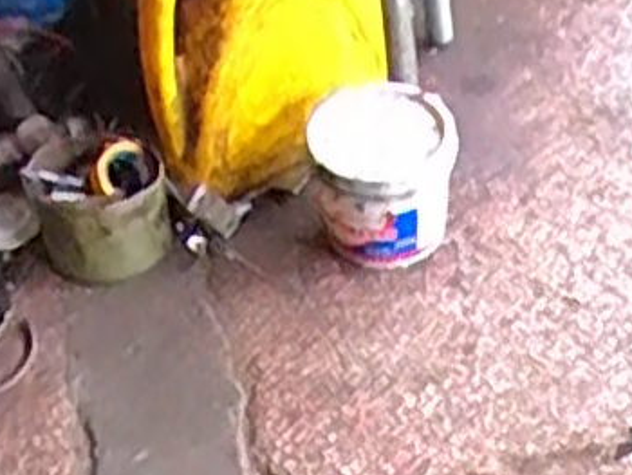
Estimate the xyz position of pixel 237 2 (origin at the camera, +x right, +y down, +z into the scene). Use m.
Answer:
(-0.067, -0.201, 1.042)

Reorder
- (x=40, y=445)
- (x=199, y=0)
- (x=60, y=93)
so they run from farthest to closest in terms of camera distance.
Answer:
(x=60, y=93), (x=199, y=0), (x=40, y=445)

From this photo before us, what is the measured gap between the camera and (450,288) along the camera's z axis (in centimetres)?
104.9

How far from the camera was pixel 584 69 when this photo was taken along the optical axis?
4.185 ft

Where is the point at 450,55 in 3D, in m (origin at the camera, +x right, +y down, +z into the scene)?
(0.145, -0.197, 1.319)

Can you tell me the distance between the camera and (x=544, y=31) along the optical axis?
133.2cm

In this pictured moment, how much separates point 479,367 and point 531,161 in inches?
10.87

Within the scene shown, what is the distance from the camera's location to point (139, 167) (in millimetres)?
1133

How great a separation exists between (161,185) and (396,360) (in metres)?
0.258

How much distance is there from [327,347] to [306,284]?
0.075 m

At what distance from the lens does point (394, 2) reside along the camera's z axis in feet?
3.829

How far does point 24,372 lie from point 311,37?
38.7 centimetres

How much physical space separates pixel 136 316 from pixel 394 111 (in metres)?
0.282

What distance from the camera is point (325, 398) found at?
97.0 centimetres

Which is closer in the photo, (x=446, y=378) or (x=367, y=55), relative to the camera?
(x=446, y=378)

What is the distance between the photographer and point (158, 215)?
107.3cm

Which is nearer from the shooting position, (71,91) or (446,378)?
(446,378)

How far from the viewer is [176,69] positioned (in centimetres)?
108.4

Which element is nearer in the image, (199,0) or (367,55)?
(199,0)

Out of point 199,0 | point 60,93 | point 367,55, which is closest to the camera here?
point 199,0

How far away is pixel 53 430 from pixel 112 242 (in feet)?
0.592

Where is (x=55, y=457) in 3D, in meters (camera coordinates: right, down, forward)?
(-0.198, 0.167, 0.939)

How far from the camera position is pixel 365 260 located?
106.7cm
